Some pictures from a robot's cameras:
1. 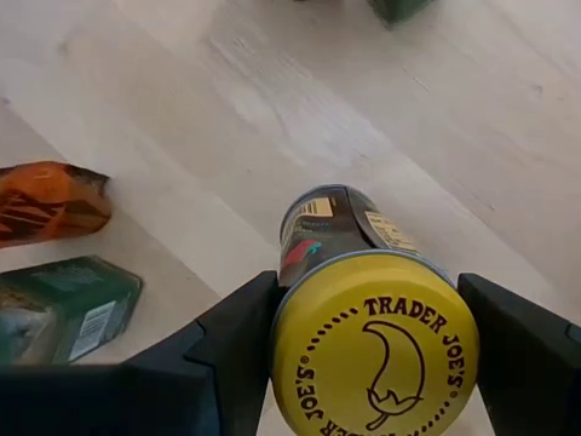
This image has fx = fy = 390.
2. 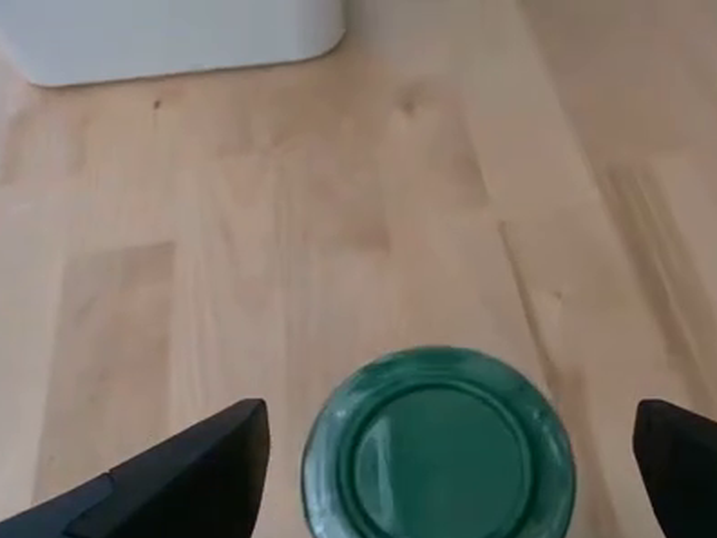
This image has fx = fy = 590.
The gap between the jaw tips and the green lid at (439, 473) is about 0.6 inches.
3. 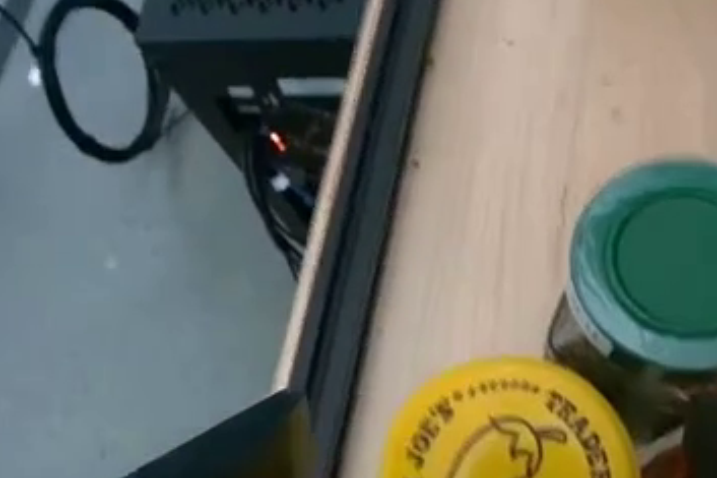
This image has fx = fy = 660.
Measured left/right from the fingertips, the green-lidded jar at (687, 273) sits 1.5 inches right.
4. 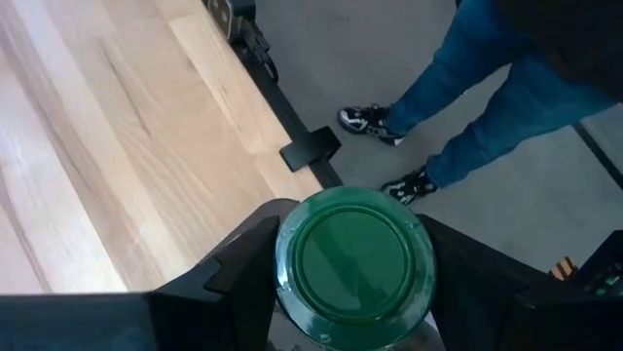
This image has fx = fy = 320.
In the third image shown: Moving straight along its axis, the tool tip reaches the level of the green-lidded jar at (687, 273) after 1.0 inches.
